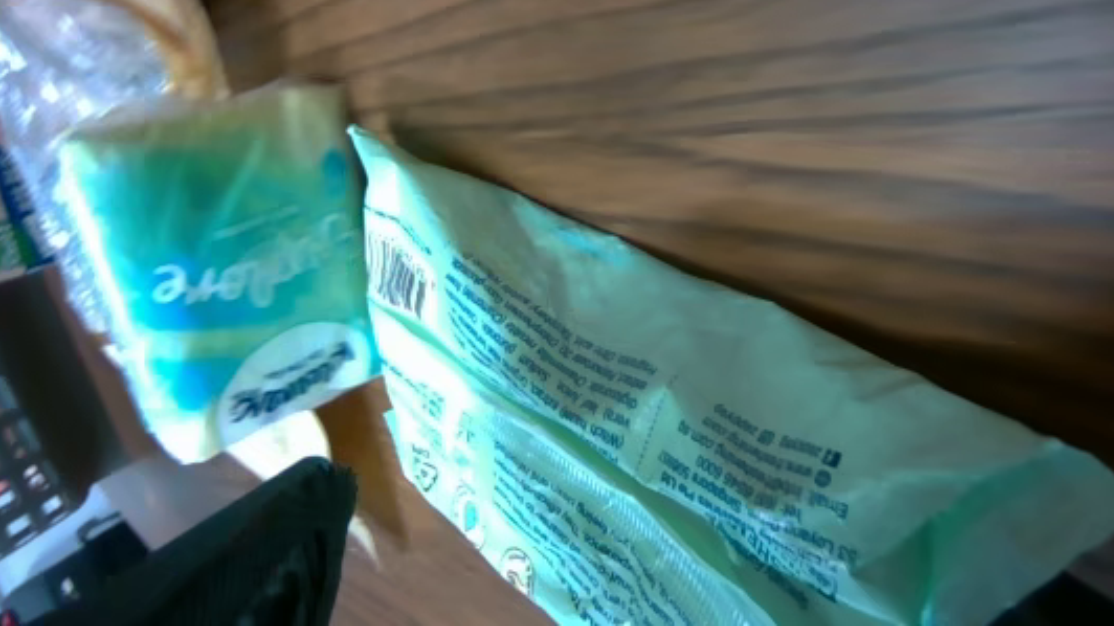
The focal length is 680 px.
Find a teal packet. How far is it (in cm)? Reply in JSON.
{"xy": [210, 187], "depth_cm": 12.7}
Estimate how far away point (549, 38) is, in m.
0.104
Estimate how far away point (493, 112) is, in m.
0.118
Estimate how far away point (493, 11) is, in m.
0.110
